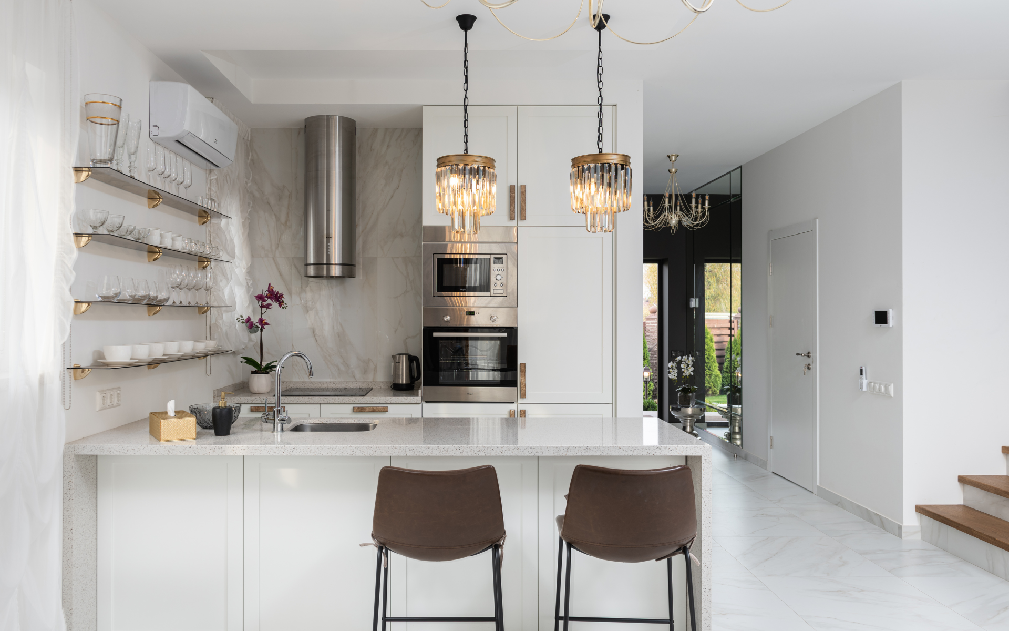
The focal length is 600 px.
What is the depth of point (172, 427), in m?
2.381
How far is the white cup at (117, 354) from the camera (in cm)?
256.4
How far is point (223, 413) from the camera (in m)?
2.393
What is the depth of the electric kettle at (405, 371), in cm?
402.0
